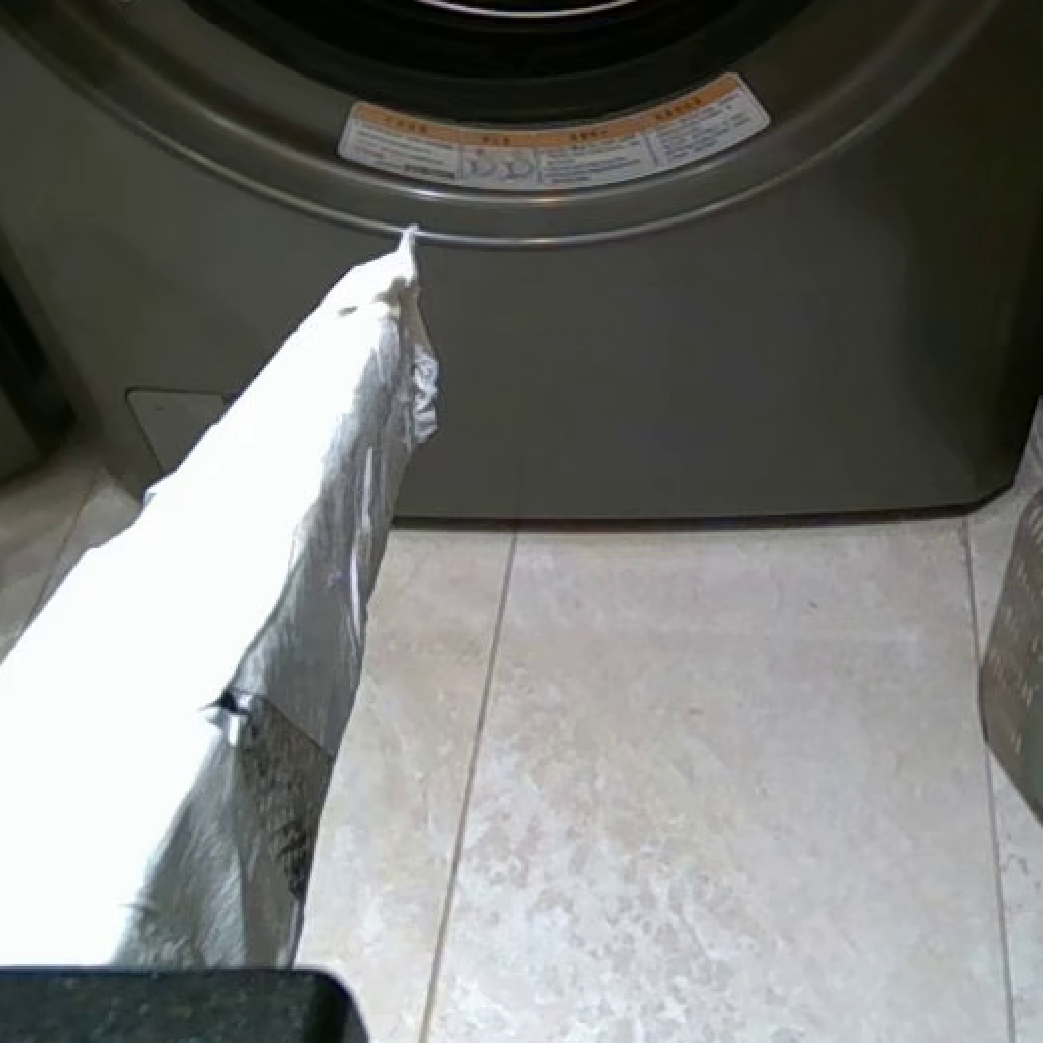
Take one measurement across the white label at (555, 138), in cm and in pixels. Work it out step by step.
Actual span ≈ 24.7 cm
Endpoints: (341, 156), (770, 121)
Span in the image = √((770 − 341)² + (156 − 121)²) = 430 px
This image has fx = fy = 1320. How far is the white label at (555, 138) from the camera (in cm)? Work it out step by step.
Distance = focal length × actual span ÷ span in the image = 1320 × 24.7 ÷ 430 = 75.8 cm
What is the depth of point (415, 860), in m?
0.828
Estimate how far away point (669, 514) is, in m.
0.975
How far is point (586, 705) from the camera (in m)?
0.898
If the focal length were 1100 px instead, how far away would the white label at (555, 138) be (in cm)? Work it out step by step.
Distance = focal length × actual span ÷ span in the image = 1100 × 24.7 ÷ 430 = 63.2 cm
